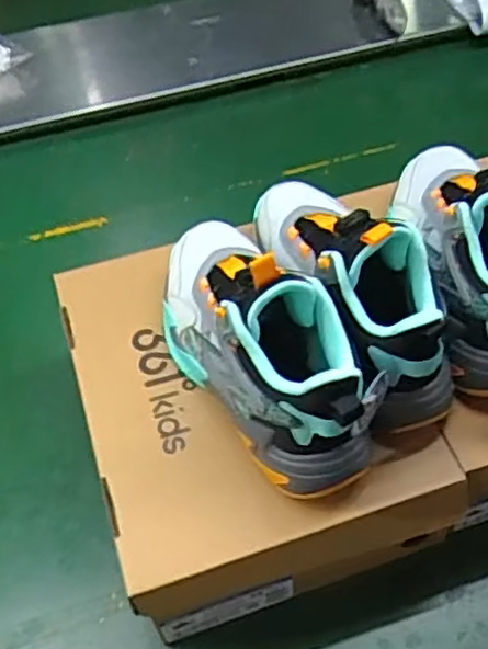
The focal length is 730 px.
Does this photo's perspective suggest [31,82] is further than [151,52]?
No

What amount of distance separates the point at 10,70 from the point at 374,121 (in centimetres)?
54.4

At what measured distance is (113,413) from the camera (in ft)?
1.875

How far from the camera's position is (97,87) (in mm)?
1292

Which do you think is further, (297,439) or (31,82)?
(31,82)

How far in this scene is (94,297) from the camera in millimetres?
649

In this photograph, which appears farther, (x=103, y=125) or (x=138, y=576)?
(x=103, y=125)

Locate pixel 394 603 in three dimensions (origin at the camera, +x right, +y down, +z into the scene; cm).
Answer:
(12.2, 22.7, 57.5)

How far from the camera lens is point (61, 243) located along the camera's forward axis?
900 millimetres

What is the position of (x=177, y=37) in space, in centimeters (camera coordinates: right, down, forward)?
(-10.8, -46.5, 120.8)

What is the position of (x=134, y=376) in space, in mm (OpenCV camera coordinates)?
(-89, 43, 597)

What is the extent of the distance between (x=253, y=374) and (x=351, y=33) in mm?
907

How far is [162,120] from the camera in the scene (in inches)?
41.55

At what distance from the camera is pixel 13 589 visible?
617mm

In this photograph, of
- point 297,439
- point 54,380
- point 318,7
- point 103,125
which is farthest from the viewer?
point 318,7

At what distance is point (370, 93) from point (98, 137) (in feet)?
1.332

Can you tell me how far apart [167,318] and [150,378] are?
0.168 feet

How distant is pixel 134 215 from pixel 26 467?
36.8 centimetres

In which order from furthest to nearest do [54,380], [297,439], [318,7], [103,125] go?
[318,7], [103,125], [54,380], [297,439]

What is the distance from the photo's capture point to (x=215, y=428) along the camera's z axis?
565 mm

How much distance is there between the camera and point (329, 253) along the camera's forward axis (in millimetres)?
514

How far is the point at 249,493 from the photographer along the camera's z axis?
527 millimetres

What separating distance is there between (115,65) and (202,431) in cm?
88.6
